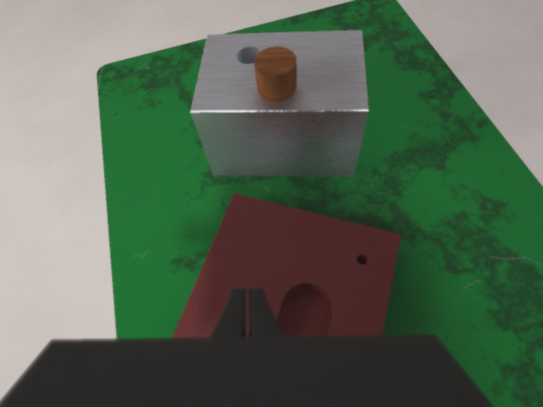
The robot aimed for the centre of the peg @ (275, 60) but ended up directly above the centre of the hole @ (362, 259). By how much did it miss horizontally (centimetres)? 8.8
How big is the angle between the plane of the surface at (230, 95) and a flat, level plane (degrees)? 0
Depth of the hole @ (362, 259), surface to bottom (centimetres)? 0.5
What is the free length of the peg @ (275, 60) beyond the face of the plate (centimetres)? 1.6
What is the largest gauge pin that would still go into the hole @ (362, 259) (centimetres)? 0.5
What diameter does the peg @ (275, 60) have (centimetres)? 2.1
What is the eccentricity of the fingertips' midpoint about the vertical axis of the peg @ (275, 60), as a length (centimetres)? 11.1
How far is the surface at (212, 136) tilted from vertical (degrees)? 0
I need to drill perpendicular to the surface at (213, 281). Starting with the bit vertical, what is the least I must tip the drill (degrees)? 0
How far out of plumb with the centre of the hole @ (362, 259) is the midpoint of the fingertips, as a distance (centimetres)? 6.1
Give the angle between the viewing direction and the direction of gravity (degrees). 30
